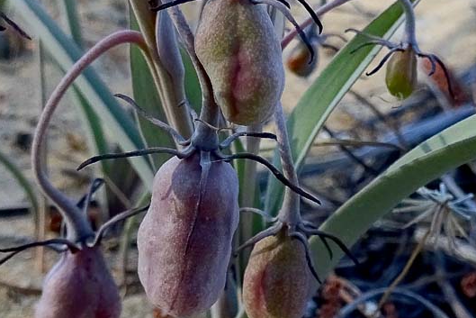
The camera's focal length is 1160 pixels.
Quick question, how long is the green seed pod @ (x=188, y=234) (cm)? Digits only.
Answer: 2
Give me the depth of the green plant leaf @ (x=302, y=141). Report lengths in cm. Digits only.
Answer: 20
